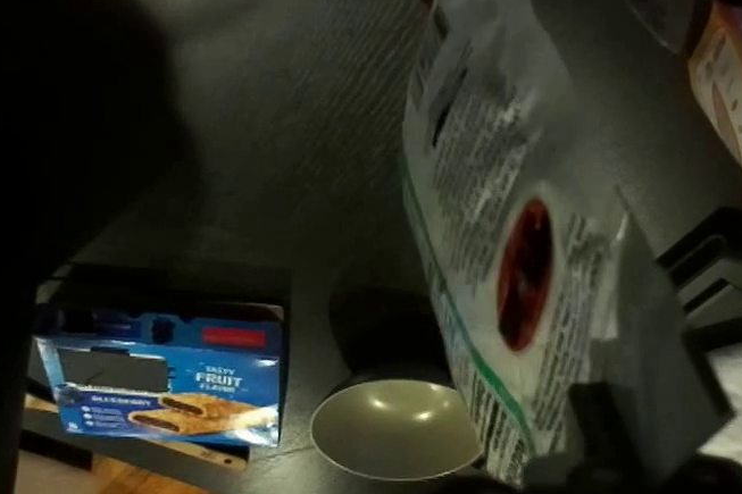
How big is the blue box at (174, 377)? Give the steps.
Actual span ≈ 19.6 cm
Endpoints: (44, 368), (281, 385)
Span in pixels = √((281 − 44)² + (385 − 368)²) = 238 px
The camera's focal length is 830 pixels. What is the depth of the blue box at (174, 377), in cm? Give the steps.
Distance = focal length × actual span ÷ span in pixels = 830 × 19.6 ÷ 238 = 68.4 cm
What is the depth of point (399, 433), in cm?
81.3
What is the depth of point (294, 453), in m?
0.90
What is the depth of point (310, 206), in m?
0.63
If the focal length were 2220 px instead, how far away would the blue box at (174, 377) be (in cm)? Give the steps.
Distance = focal length × actual span ÷ span in pixels = 2220 × 19.6 ÷ 238 = 182.8 cm
